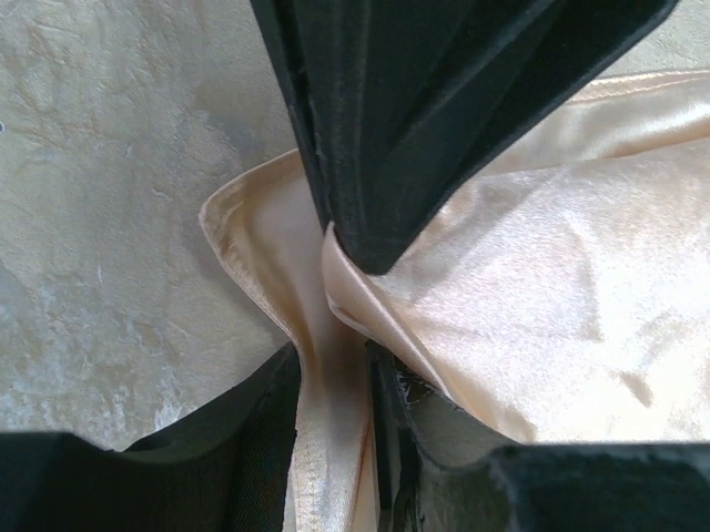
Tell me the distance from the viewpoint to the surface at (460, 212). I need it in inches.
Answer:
Around 6.0 inches.
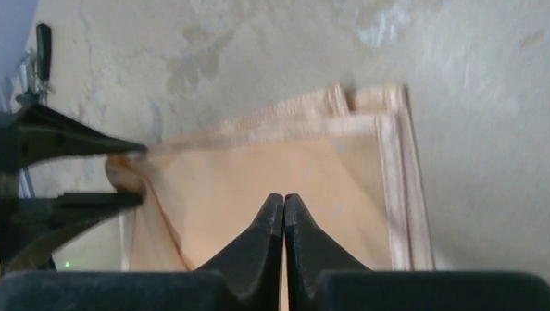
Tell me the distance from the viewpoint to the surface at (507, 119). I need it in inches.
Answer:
Around 5.4 inches.
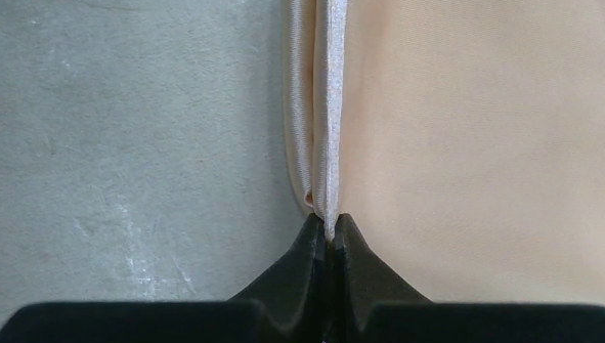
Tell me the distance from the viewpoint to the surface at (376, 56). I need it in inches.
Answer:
Around 6.3 inches.
